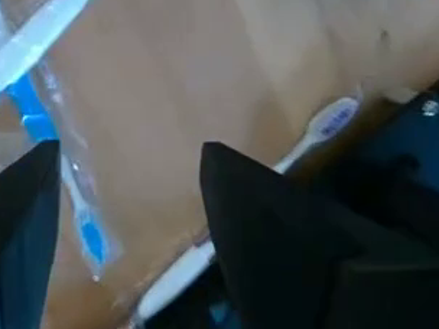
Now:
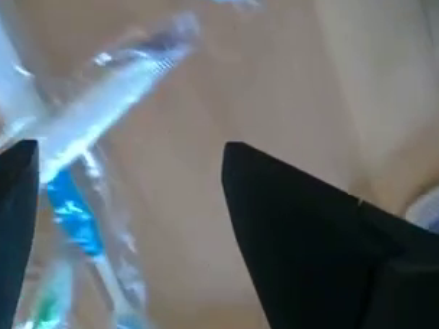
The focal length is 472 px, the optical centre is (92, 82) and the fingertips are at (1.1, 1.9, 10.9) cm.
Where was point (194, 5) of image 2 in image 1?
out of view
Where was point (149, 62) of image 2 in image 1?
out of view
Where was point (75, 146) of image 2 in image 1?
[33, 50]
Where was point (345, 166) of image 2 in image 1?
[253, 85]
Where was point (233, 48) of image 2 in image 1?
out of view
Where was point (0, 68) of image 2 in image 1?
out of view
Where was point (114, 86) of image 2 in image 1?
[60, 6]
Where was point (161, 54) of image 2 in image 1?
out of view
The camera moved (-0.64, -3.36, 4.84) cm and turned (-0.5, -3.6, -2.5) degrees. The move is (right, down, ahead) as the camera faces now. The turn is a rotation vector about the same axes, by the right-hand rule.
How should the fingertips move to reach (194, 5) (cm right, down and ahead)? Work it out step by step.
Match in image 1: out of view, so can't triangulate
Depth ≈ 16.3 cm
Right of the camera = (x − centre x) × depth / focal length = (194 − 92) × 16.3 / 472 = 3.5 cm
Down from the camera = (y − centre y) × depth / focal length = (5 − 82) × 16.3 / 472 = -2.7 cm
Offset = (right, down, depth) − fingertips = (3.5, -2.7, 16.3) − (1.1, 1.9, 10.9) = (2.4, -4.6, 5.4) cm
Between the fingers? no
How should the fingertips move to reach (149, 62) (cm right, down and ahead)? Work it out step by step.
Match in image 1: out of view, so can't triangulate
Depth ≈ 13.4 cm
Right of the camera = (x − centre x) × depth / focal length = (149 − 92) × 13.4 / 472 = 1.6 cm
Down from the camera = (y − centre y) × depth / focal length = (62 − 82) × 13.4 / 472 = -0.6 cm
Offset = (right, down, depth) − fingertips = (1.6, -0.6, 13.4) − (1.1, 1.9, 10.9) = (0.5, -2.5, 2.5) cm
Between the fingers? no
